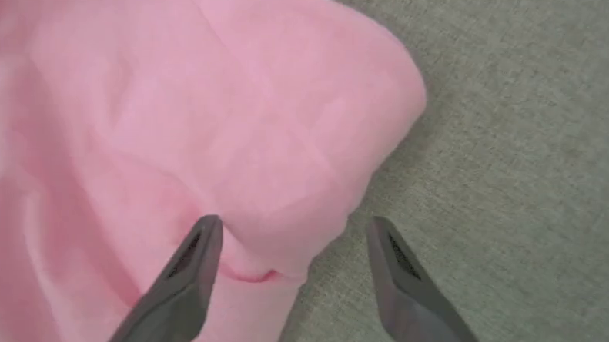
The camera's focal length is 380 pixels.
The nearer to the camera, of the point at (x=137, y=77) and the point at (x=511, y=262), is the point at (x=511, y=262).
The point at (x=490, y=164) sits 13.6 cm from the camera.
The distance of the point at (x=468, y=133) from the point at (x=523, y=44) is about 3.7 cm.
